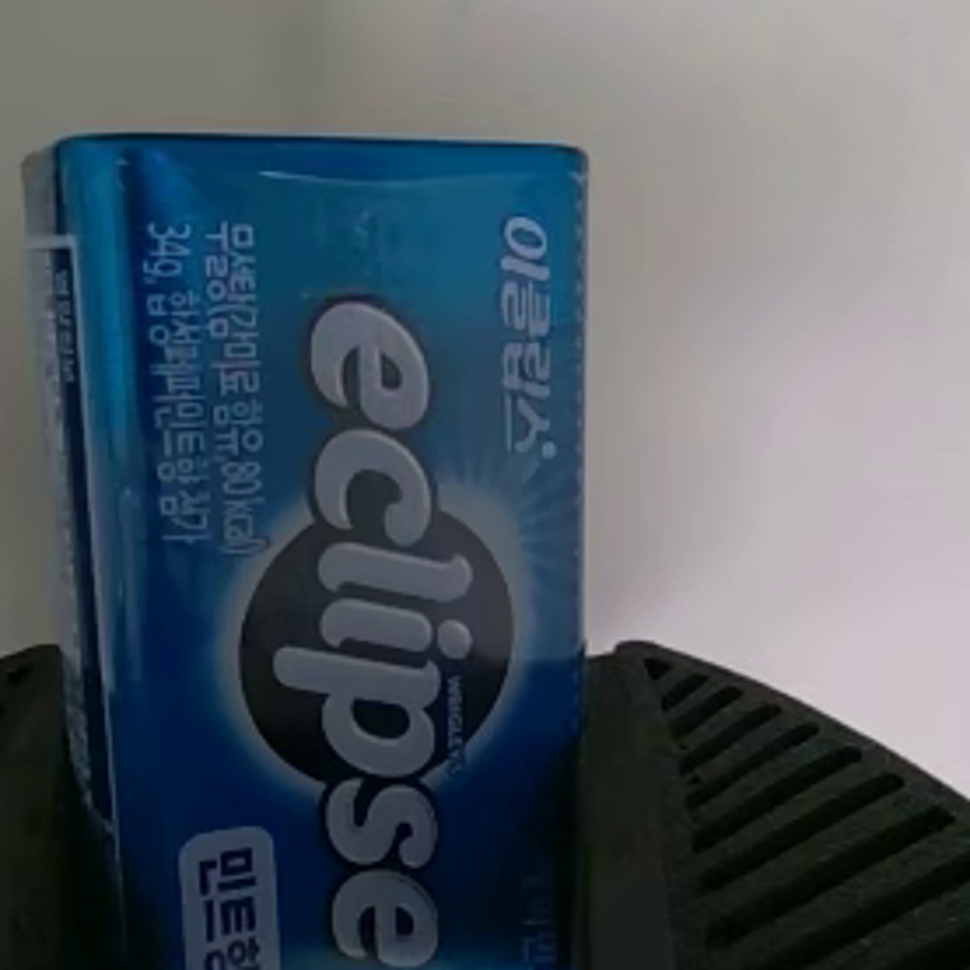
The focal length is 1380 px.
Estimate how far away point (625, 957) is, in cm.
7.9
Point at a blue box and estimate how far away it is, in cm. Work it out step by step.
Pixel: (309, 341)
Opposite edges: (68, 665), (579, 665)
Apparent size = 579 − 68 = 511 px
Real size ≈ 3.7 cm
Depth = focal length × real size / apparent size = 1380 × 3.7 / 511 = 10.0 cm
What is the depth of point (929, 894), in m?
0.084
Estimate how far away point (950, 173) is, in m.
0.154
